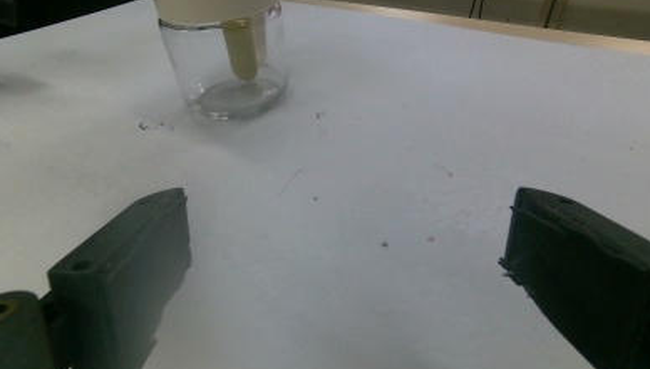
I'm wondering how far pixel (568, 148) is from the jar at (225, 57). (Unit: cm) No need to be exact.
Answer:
22 cm
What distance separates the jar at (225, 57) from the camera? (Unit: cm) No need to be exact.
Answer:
23 cm
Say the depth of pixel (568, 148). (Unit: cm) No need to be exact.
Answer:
22 cm
